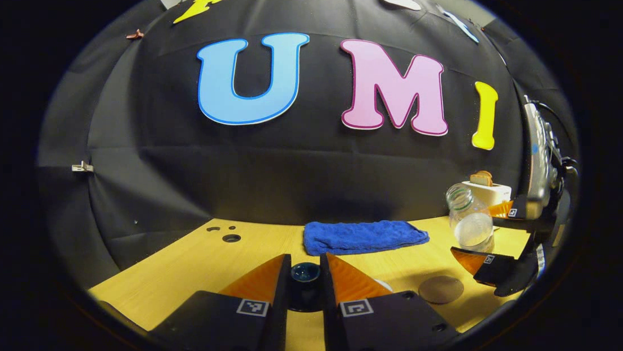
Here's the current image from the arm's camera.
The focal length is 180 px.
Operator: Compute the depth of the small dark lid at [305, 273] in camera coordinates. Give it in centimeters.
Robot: 11.9 cm.
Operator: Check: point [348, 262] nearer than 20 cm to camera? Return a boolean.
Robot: False
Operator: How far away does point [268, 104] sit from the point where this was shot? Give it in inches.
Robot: 15.6 in.
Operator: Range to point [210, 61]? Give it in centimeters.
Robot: 33.9 cm.
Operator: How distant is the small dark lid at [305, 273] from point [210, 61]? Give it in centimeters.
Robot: 56.3 cm.
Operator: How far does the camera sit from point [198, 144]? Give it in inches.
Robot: 16.9 in.
